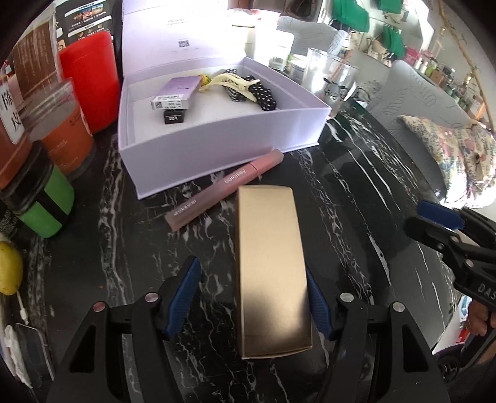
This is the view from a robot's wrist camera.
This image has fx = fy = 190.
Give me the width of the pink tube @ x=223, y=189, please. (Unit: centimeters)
about 1.7cm
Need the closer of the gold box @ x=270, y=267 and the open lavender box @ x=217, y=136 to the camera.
the gold box
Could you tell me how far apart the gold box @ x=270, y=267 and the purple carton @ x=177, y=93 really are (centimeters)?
about 22.4cm
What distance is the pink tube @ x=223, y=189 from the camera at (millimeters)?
about 158mm
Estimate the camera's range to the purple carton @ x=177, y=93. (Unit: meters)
about 0.194m
